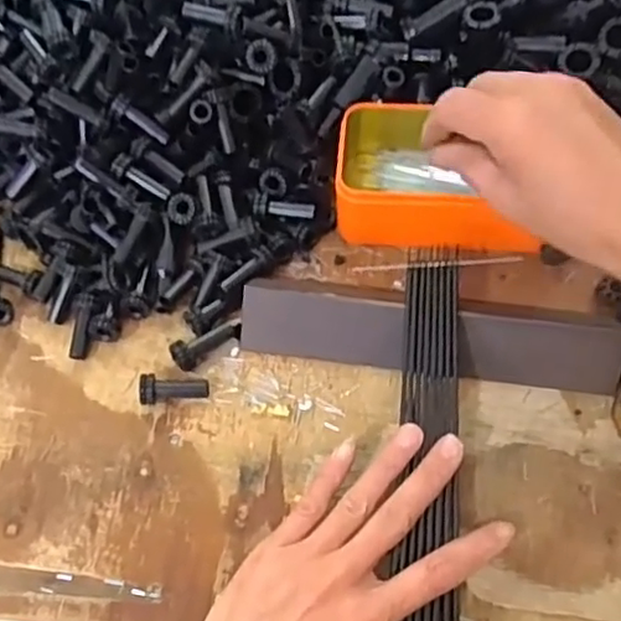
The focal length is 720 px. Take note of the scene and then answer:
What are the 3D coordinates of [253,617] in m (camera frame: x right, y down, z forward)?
(-0.027, 0.145, 0.332)

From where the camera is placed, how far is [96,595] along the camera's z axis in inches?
14.47

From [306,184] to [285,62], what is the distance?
0.249ft

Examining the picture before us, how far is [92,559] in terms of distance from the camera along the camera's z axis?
377 mm

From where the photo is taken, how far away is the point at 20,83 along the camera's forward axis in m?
0.469

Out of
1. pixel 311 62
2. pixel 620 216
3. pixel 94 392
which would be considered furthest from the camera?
pixel 311 62

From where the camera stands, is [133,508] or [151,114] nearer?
[133,508]

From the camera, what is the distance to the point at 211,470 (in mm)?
398

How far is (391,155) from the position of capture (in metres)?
0.489

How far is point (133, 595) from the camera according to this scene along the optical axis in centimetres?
36.5

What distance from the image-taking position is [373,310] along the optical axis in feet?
1.343

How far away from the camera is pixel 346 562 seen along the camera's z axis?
338 millimetres

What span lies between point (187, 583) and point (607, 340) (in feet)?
0.873

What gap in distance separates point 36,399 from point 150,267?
103 millimetres

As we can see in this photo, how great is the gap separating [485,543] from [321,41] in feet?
1.058

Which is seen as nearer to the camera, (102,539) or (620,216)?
(620,216)

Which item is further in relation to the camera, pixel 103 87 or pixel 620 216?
pixel 103 87

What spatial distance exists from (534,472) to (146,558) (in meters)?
0.214

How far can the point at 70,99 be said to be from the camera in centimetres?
46.7

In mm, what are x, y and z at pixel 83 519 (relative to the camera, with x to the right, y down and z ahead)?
(-122, 113, 387)

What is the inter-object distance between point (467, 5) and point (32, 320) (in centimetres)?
33.7

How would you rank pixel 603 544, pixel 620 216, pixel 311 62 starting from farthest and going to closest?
pixel 311 62
pixel 603 544
pixel 620 216

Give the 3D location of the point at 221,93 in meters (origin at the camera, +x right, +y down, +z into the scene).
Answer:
(-0.054, -0.132, 0.457)
